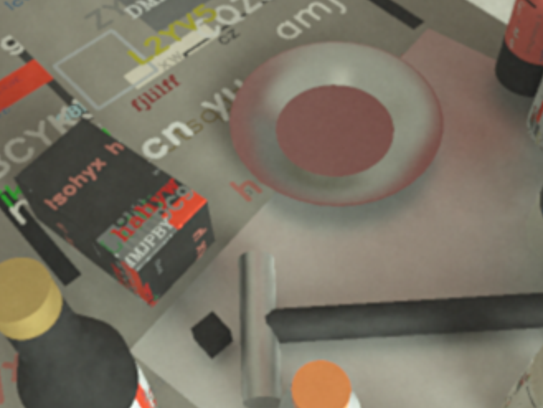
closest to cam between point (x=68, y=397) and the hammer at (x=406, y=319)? Point (x=68, y=397)
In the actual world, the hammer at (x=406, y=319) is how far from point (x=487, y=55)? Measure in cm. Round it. 29 centimetres
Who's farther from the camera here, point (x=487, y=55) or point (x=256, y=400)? Point (x=487, y=55)
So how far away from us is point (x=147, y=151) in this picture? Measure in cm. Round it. 63 centimetres
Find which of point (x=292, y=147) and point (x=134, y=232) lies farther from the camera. Point (x=292, y=147)
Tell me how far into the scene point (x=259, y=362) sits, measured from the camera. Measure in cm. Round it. 49 centimetres
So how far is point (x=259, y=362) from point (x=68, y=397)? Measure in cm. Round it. 17 centimetres
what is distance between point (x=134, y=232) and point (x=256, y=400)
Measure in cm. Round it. 14 centimetres
